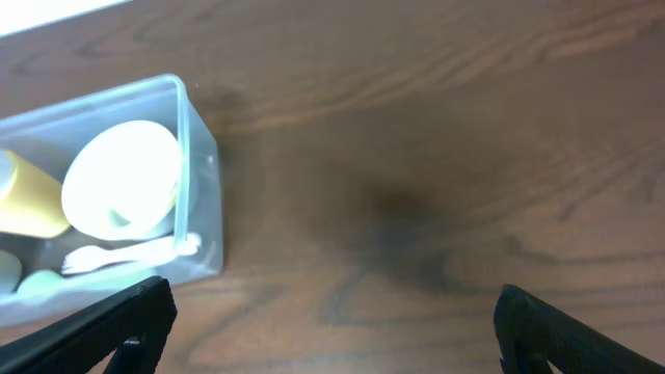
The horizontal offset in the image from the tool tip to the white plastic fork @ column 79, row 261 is 10.3 in to the left.
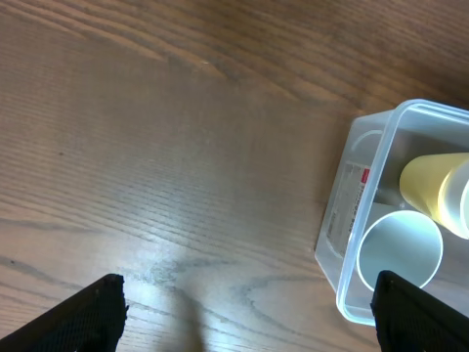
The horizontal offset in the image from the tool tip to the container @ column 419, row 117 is 5.8 in to the right.
